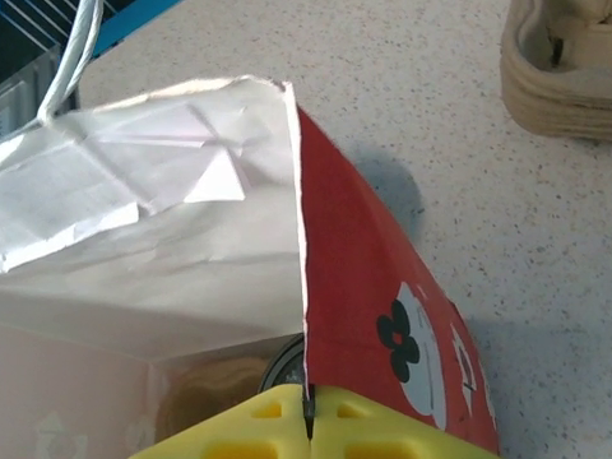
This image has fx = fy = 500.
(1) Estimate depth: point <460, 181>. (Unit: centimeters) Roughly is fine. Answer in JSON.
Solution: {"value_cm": 37}
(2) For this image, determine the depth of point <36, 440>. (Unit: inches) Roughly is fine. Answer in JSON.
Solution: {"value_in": 10}
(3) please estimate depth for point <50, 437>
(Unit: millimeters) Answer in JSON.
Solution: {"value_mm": 253}
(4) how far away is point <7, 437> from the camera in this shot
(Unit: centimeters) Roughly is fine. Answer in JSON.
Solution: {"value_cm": 23}
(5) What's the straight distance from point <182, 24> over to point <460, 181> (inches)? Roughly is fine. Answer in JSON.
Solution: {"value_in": 15}
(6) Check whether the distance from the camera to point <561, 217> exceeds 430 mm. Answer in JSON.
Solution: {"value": false}
